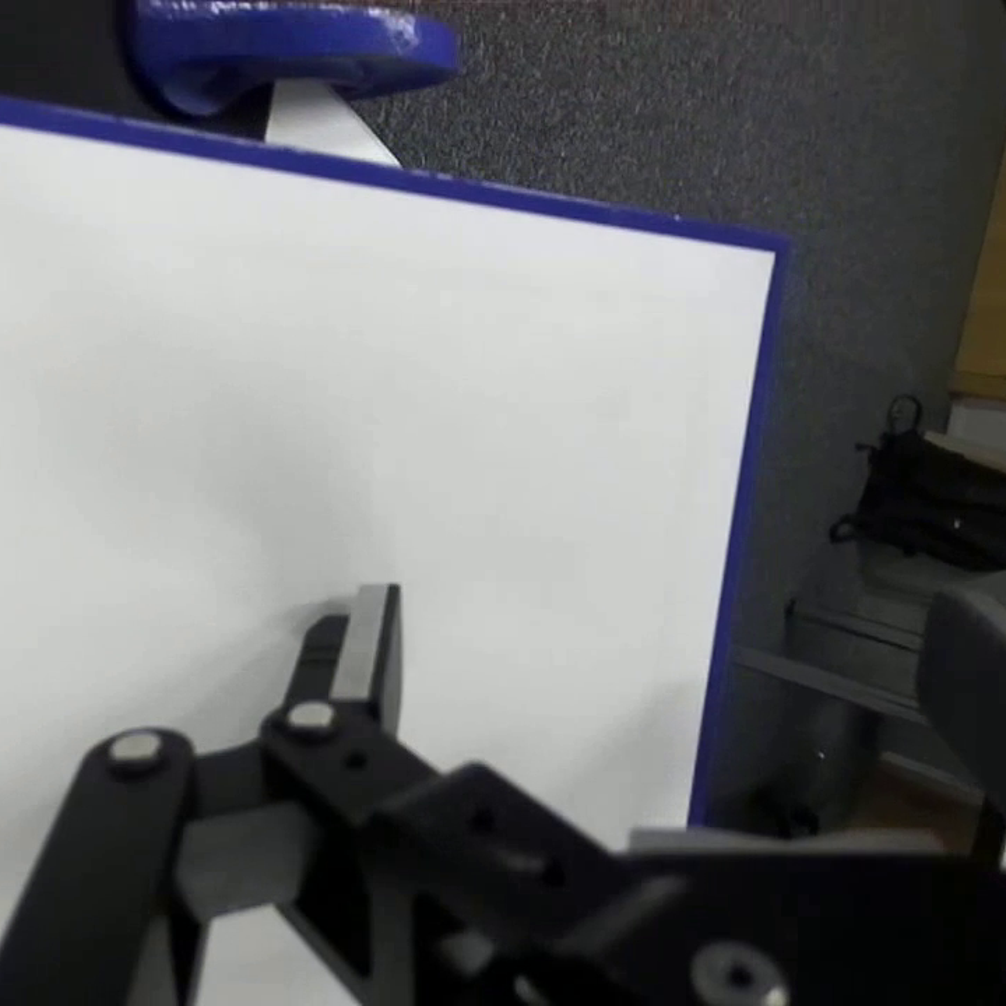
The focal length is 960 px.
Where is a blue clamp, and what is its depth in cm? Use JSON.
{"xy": [208, 46], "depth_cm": 19.7}
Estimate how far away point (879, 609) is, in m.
2.943
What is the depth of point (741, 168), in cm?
193.9
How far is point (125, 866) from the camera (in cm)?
8.8
